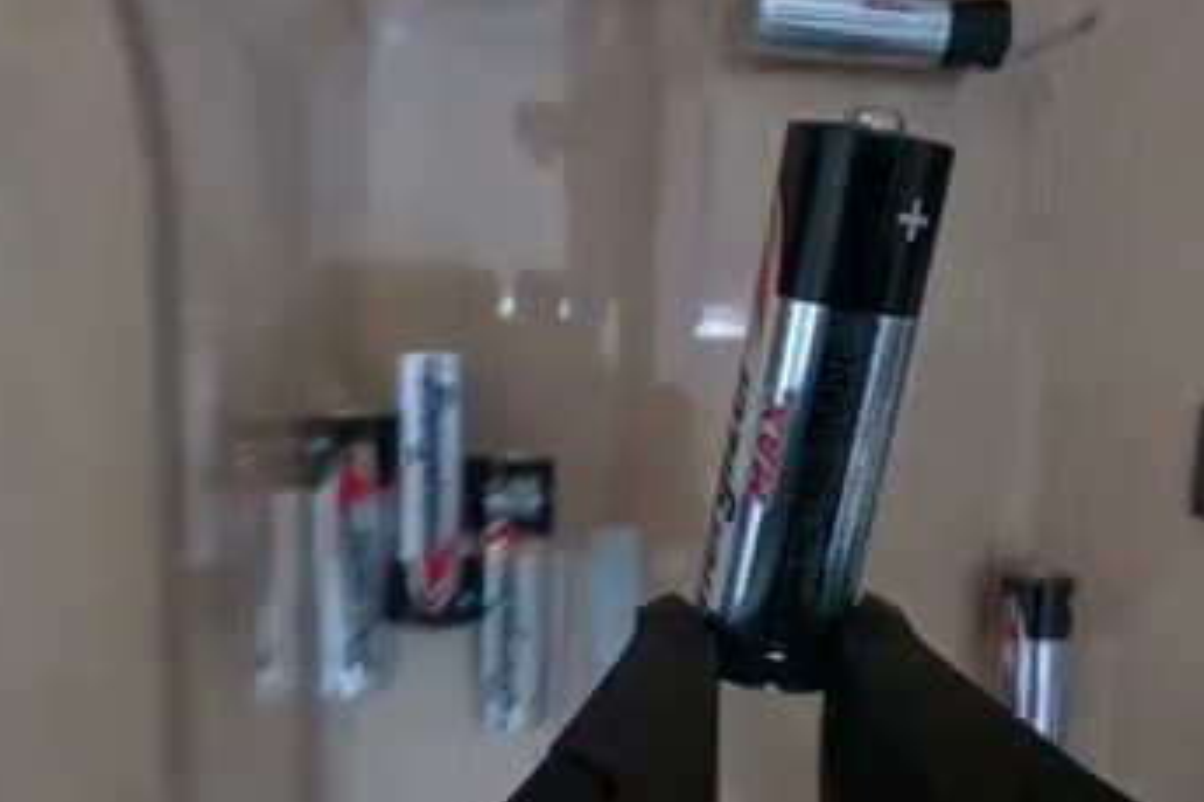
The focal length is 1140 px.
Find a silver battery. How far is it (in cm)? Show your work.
Pixel: (432, 541)
Opposite edges: (435, 351), (435, 621)
Size in the image = 621 − 351 = 270 px
Physical size ≈ 4.8 cm
Depth = focal length × physical size ÷ size in the image = 1140 × 4.8 ÷ 270 = 20.3 cm
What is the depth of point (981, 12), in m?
0.223
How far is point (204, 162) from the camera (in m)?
0.201
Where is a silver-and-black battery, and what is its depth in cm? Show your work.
Pixel: (348, 439)
Opposite edges: (348, 415), (348, 698)
Size in the image = 698 − 415 = 283 px
Physical size ≈ 5.1 cm
Depth = focal length × physical size ÷ size in the image = 1140 × 5.1 ÷ 283 = 20.5 cm
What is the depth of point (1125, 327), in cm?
24.3
